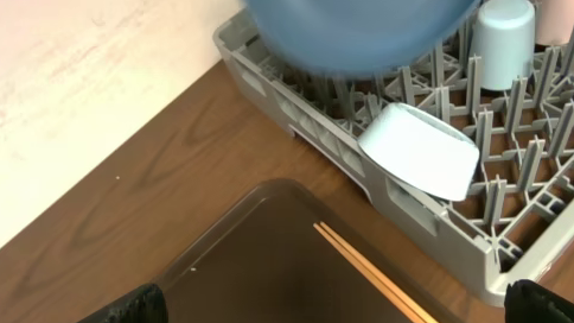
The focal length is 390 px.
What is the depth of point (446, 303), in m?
0.361
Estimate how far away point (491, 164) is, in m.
0.421
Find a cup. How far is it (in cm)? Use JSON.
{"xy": [505, 23], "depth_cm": 39.3}
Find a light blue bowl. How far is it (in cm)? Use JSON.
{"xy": [355, 10], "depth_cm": 31.3}
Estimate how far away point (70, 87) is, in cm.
51.9
